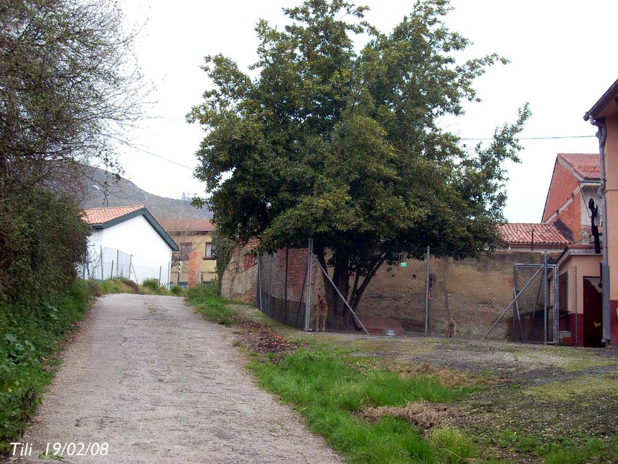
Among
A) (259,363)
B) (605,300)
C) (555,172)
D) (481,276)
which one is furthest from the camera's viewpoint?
(555,172)

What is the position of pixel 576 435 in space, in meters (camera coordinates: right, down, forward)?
(2.41, 1.84, 5.62)

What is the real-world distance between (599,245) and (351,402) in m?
11.5

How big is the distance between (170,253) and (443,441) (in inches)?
1514

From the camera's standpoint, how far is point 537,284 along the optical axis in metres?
19.7

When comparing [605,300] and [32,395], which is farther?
[605,300]

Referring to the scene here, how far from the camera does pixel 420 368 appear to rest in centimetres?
887

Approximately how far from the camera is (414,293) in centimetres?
1998

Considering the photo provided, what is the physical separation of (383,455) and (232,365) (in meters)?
5.03

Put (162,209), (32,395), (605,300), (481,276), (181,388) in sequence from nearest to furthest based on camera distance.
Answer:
(32,395), (181,388), (605,300), (481,276), (162,209)

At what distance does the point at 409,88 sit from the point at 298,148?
120 inches

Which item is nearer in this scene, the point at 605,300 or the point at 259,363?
the point at 259,363

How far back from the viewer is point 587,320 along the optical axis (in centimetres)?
1634

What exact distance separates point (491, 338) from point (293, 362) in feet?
35.2

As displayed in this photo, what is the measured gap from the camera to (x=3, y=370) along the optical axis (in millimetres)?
6508

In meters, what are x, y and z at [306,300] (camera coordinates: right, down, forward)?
(-0.06, 1.58, 14.42)

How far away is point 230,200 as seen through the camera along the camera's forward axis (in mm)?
15094

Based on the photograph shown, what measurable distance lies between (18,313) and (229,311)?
8.67 m

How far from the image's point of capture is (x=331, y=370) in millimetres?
9281

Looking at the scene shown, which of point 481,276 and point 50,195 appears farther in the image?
point 481,276

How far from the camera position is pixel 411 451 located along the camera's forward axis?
5.89 m

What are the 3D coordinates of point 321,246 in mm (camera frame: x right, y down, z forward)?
(300, 362, 15492)

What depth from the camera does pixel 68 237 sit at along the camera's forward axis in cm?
1493
